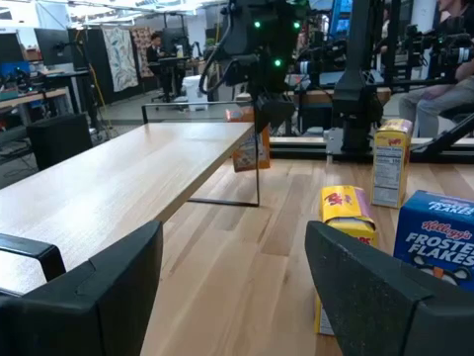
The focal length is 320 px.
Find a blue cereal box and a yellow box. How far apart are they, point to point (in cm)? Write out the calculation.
Blue cereal box: pixel (454, 231), depth ≈ 24.8 cm
Yellow box: pixel (392, 137), depth ≈ 46.7 cm
Gap in the image plane ≈ 12.8 cm
Depth gap = 46.7 - 24.8 = 21.9 cm
Total distance = sqrt(gap in the image plane^2 + depth gap^2) = sqrt(12.8^2 + 21.9^2) = 25.4 cm
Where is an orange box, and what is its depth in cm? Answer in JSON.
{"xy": [243, 156], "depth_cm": 62.2}
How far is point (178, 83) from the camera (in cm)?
552.4
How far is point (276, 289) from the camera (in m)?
0.365
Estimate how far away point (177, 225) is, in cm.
52.2
